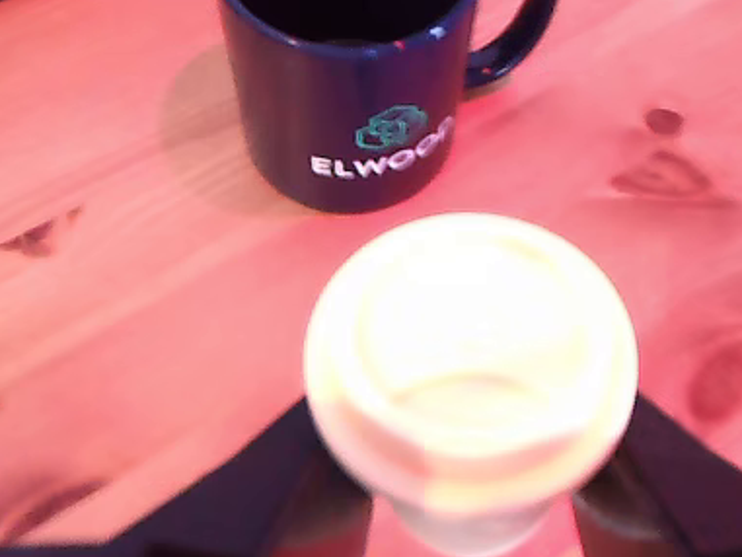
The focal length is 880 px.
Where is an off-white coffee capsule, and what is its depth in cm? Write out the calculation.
Pixel: (472, 355)
Opposite edges: (356, 253), (583, 480)
Size in the image = √((583 − 356)² + (480 − 253)²) = 321 px
Real size ≈ 3.4 cm
Distance from the camera = focal length × real size ÷ size in the image = 880 × 3.4 ÷ 321 = 9.3 cm
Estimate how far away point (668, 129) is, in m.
0.35
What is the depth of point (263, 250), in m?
0.31
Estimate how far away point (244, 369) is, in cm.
29.1
